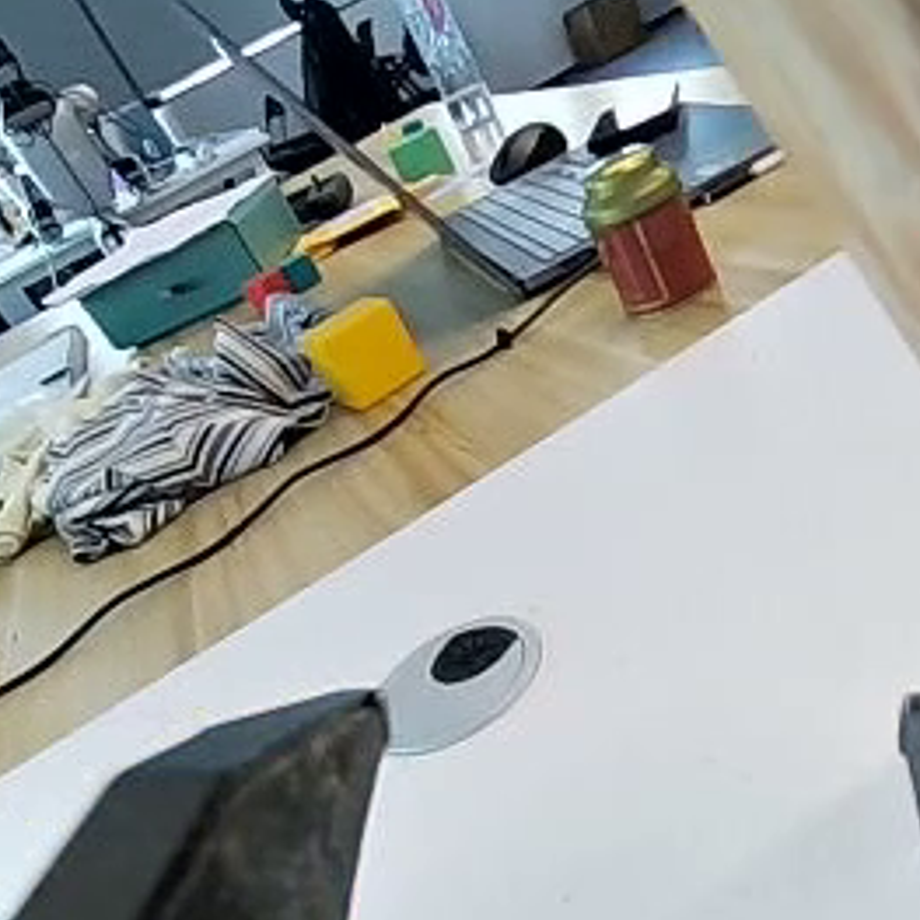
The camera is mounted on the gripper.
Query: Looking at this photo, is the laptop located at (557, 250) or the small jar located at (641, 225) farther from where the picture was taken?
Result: laptop
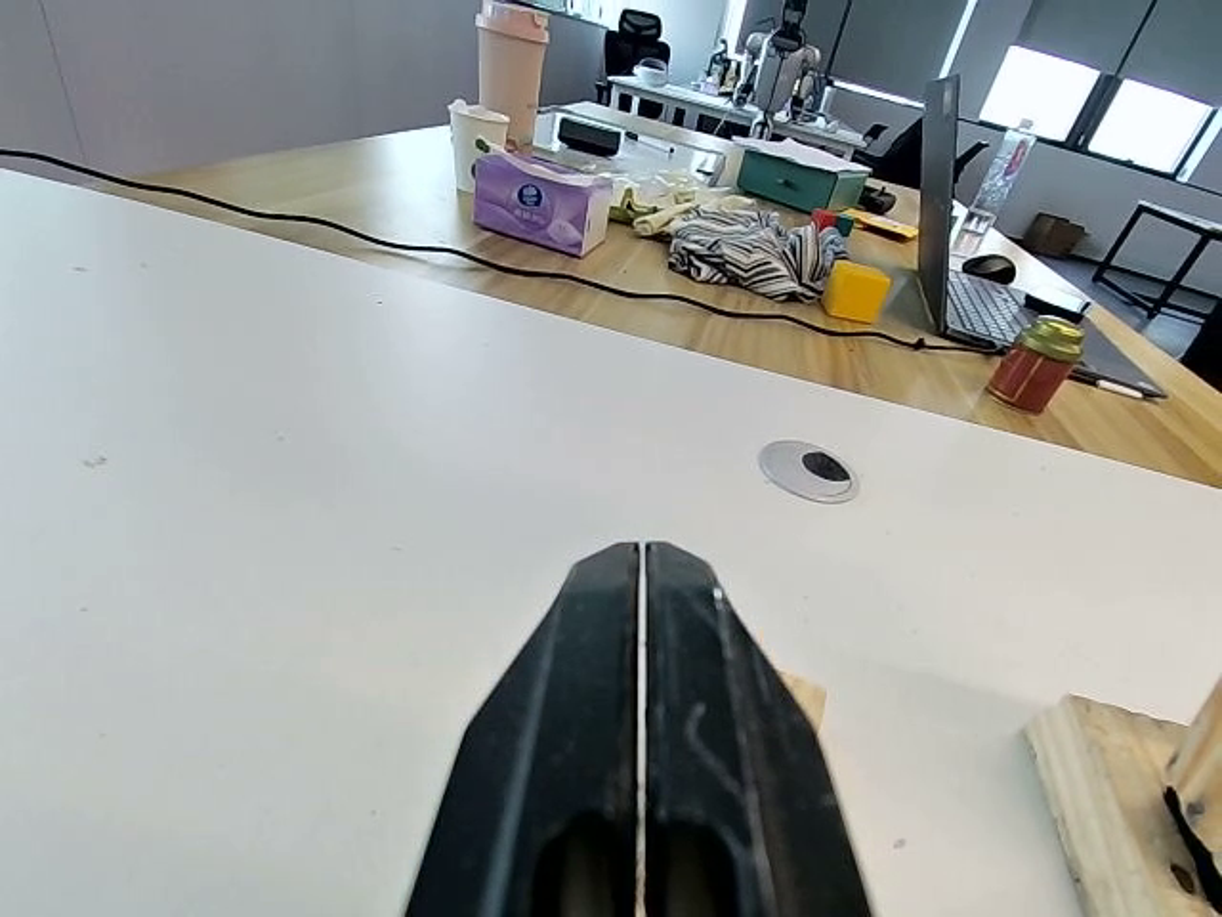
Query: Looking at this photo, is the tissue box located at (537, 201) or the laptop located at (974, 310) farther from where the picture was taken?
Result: laptop
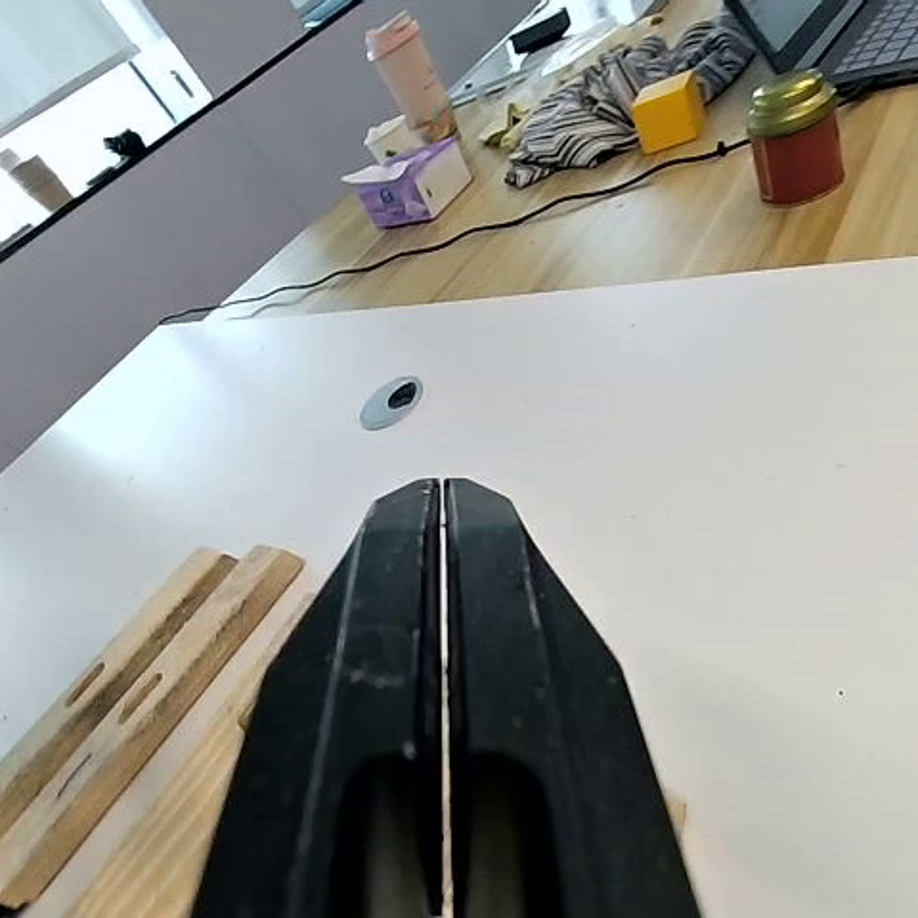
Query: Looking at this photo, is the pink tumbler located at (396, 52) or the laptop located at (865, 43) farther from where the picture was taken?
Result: pink tumbler
